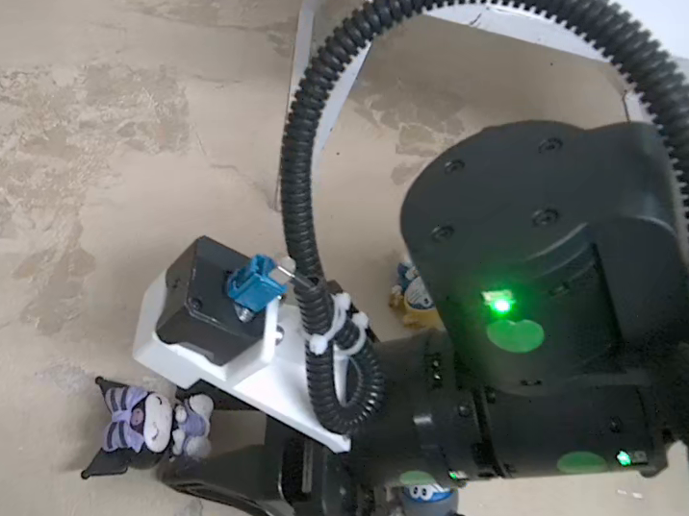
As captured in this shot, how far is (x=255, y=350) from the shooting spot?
218mm

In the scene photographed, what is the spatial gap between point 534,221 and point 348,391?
93mm

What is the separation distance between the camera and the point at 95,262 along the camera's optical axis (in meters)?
0.37

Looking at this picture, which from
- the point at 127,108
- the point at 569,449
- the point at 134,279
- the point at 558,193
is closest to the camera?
the point at 558,193

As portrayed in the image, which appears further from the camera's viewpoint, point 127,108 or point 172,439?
point 127,108

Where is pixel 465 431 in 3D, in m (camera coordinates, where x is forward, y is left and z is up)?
(0.250, -0.041, -0.060)

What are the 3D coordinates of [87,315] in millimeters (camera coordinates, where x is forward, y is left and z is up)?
(346, 148, -31)

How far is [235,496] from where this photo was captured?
267 millimetres

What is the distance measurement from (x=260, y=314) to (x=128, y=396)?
11.9 cm

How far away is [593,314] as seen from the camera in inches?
7.98

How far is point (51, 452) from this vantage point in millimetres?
301

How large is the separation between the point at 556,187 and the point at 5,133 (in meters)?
0.35

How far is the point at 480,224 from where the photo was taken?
0.651 ft

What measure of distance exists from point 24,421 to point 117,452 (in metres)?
0.06

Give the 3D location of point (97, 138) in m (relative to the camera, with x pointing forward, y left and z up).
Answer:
(0.415, 0.168, 0.076)

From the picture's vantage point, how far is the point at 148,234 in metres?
0.39

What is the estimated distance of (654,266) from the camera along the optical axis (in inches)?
7.47

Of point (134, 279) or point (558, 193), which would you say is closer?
point (558, 193)

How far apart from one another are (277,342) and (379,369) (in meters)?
0.05

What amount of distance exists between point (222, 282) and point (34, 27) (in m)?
0.34

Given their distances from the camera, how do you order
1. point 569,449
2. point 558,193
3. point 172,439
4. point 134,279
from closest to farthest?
point 558,193 < point 569,449 < point 172,439 < point 134,279

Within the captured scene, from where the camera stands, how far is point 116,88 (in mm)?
445

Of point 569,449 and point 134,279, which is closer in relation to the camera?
point 569,449
